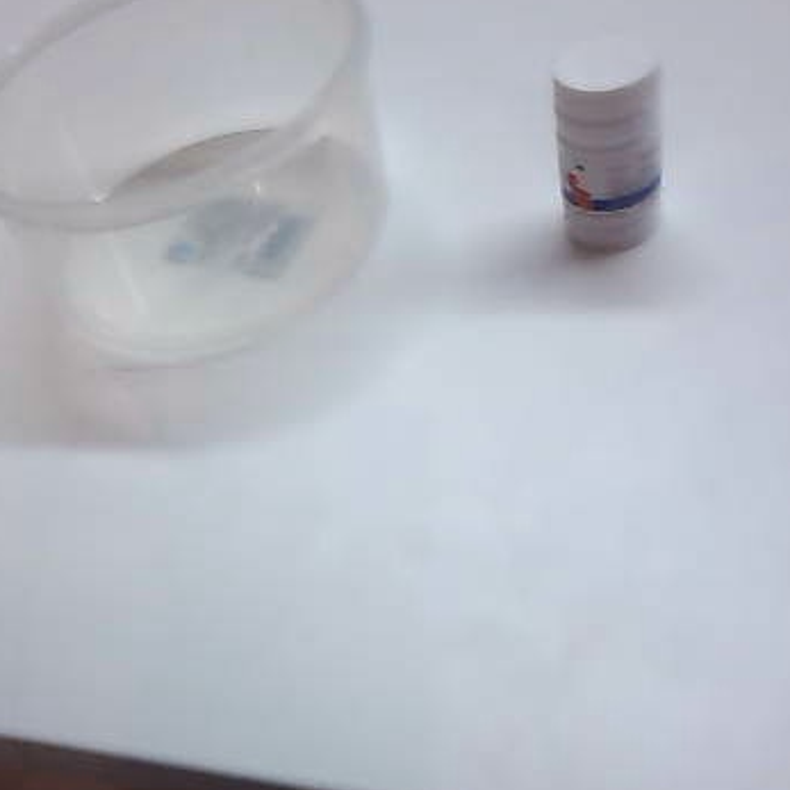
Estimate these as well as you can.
How long would the small white medicine bottle be if I held it up to a ruler?
[A] 2.7 inches
[B] 1.8 inches
Answer: A
From the camera's point of view, which is nearer: the round box or the small white medicine bottle?
[A] the small white medicine bottle
[B] the round box
Answer: A
For a two-finger grasp, how wide is the small white medicine bottle?
[A] 1.2 inches
[B] 0.6 inches
Answer: A
